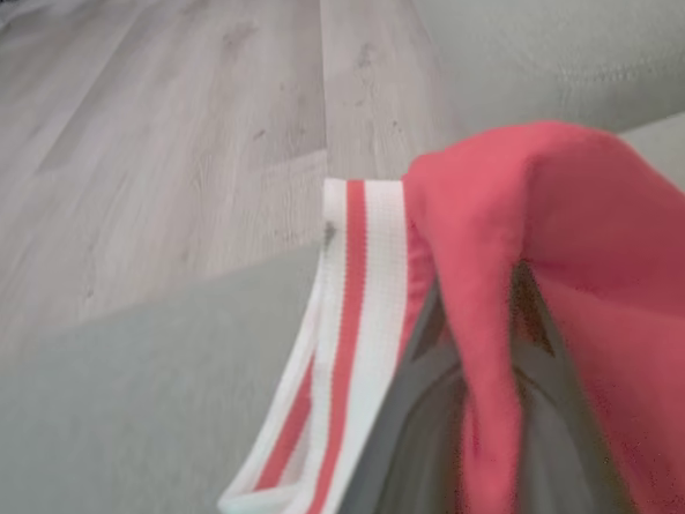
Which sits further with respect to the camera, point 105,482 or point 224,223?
point 224,223

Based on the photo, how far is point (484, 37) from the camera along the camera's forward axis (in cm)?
53.9

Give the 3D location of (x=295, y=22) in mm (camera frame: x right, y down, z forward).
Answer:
(-137, -696, 1712)

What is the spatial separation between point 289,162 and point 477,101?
0.603 metres

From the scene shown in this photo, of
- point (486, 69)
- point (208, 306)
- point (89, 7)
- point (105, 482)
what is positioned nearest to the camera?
point (105, 482)

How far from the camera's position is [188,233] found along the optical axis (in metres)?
1.089

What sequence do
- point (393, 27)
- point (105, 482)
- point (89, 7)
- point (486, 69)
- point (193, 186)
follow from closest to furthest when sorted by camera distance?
point (105, 482) < point (486, 69) < point (193, 186) < point (393, 27) < point (89, 7)

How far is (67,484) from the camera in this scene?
265mm

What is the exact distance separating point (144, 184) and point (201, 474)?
1130 millimetres

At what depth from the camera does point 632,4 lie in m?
0.415

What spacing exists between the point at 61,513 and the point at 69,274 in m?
0.960

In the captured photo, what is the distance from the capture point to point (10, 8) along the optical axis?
3239mm

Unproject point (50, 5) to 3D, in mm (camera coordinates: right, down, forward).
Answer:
(-1380, -1217, 2996)

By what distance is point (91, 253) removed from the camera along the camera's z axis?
1.163 m

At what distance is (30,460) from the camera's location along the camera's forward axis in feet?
0.943

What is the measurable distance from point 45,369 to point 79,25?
2.547m

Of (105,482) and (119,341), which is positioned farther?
(119,341)

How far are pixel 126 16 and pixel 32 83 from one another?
0.487 m

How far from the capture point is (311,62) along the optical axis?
1.456m

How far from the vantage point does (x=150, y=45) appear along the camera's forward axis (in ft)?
6.537

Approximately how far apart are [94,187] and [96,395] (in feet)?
3.790

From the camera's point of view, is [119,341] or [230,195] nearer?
[119,341]

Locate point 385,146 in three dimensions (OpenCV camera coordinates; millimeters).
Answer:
(80, -209, 1063)
